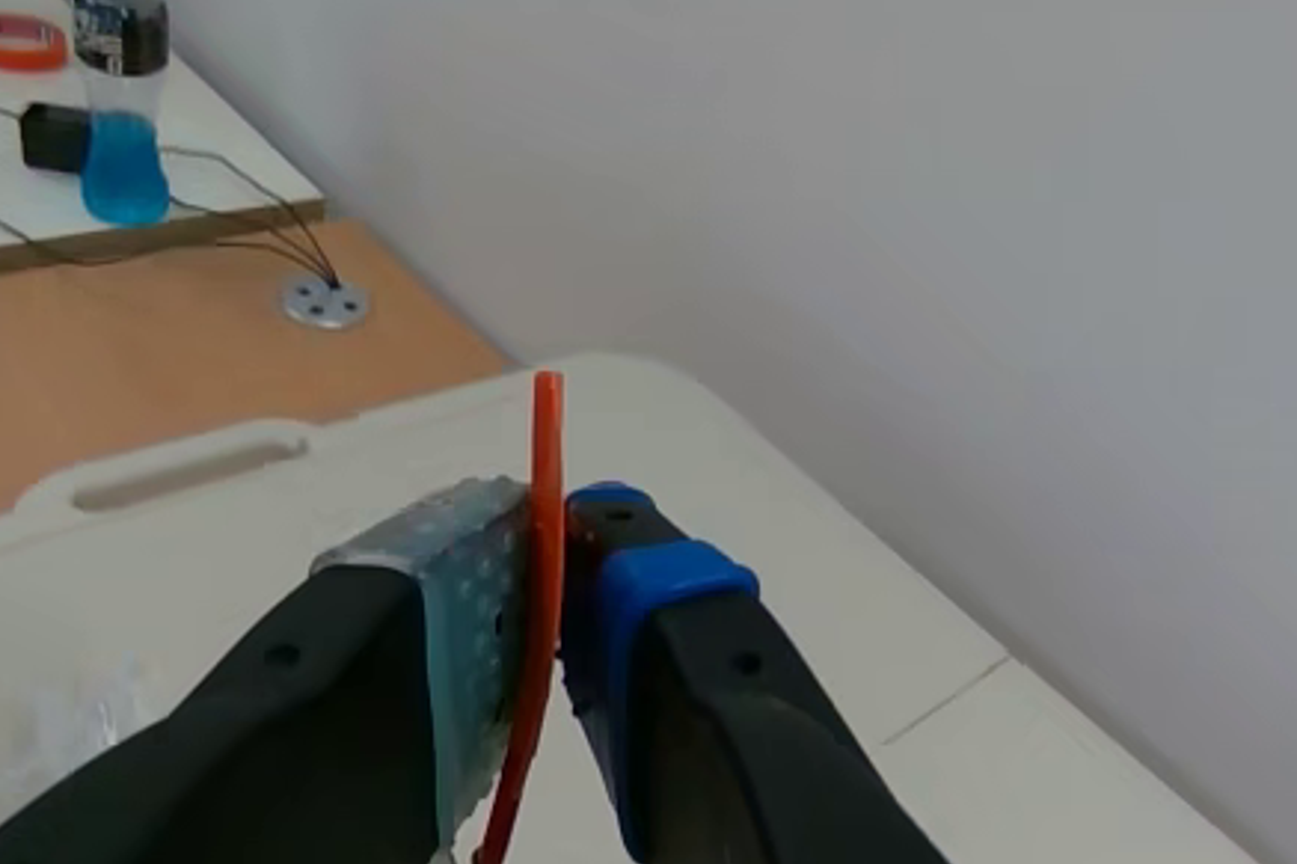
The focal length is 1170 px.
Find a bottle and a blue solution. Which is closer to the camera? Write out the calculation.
Bottle: at (120, 10), depth ≈ 86.7 cm
Blue solution: at (126, 188), depth ≈ 96.9 cm
Compare the depths: 86.7 < 96.9
Closer to the camera: bottle
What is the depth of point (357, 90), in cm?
102.5
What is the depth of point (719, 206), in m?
0.77
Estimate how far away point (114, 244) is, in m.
0.96
